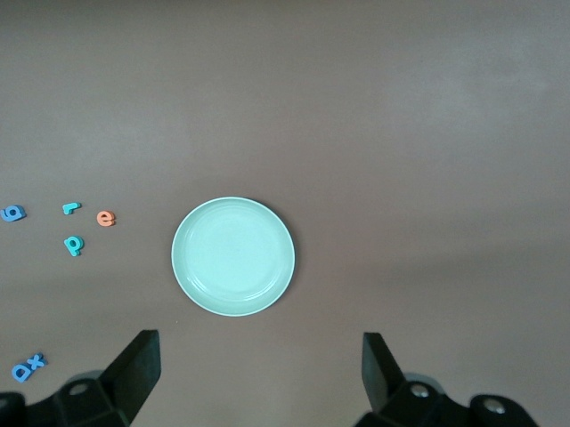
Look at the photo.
the plate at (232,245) fingertip range - 16 inches.
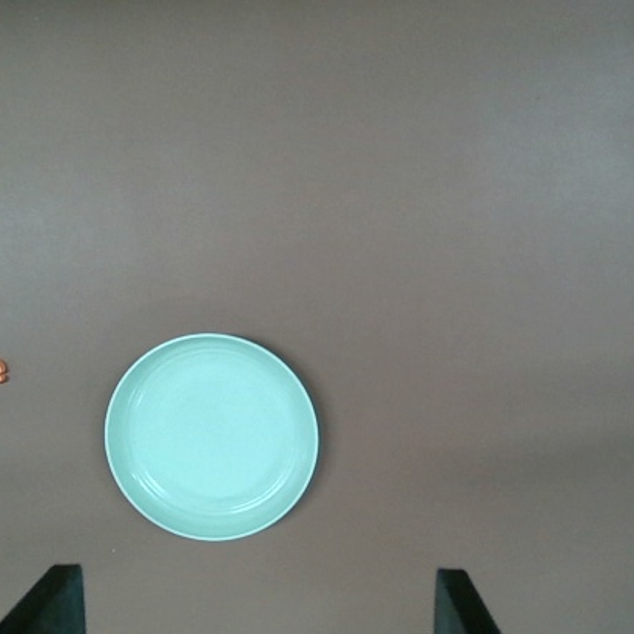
the plate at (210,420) fingertip range - 16 inches.
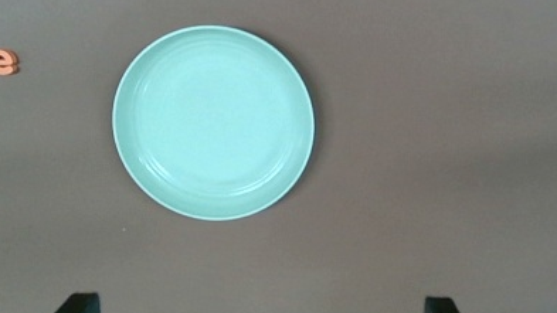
the plate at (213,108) fingertip range - 16 inches.
